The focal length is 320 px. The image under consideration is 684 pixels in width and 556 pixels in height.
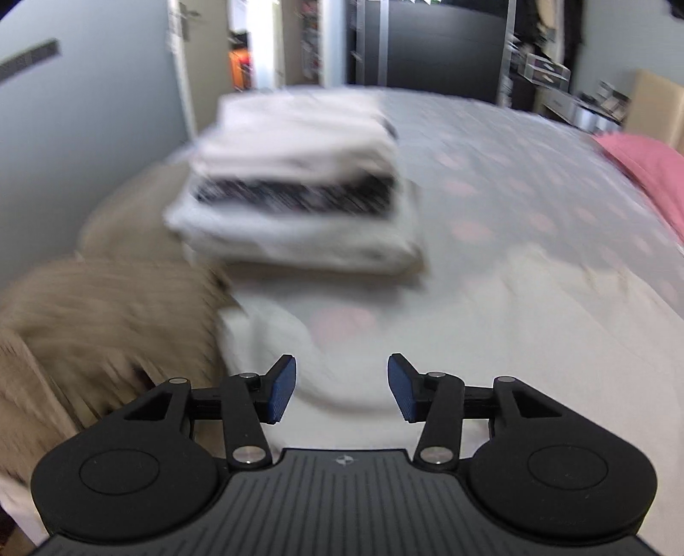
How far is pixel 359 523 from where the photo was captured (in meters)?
0.043

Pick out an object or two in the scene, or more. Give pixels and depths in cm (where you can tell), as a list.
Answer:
- large white cloth (492, 342): 32.4 cm
- beige blanket (124, 214): 39.2 cm
- brown striped garment (94, 317)

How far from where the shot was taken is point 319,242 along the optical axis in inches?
12.64

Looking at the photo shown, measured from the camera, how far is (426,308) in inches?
13.91

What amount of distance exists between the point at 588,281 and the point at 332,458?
50.9 cm

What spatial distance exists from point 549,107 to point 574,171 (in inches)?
57.82

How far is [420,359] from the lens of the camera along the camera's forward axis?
0.312m

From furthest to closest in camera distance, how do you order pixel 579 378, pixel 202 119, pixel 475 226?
pixel 202 119 > pixel 475 226 > pixel 579 378

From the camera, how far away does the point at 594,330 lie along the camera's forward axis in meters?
0.328

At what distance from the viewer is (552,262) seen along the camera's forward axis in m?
0.415

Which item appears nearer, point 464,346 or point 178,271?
point 178,271

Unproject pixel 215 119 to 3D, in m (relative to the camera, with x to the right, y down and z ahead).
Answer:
(-0.898, -1.154, 1.869)

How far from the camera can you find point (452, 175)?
1.863 ft

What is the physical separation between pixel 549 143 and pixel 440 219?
66.4 cm

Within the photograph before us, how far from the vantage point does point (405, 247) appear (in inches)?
12.91

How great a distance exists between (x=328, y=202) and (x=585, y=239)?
1.596 ft

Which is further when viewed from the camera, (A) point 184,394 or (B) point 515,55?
(B) point 515,55

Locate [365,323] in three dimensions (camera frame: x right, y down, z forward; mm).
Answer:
(22, 41, 340)
